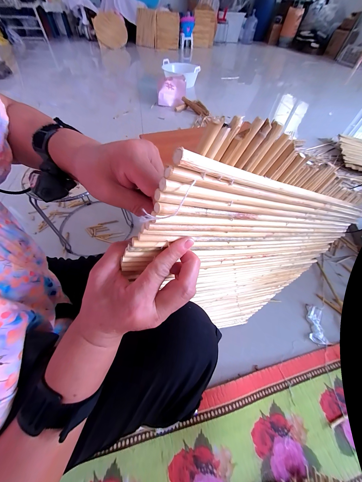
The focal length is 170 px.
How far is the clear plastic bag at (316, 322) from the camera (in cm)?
65.9
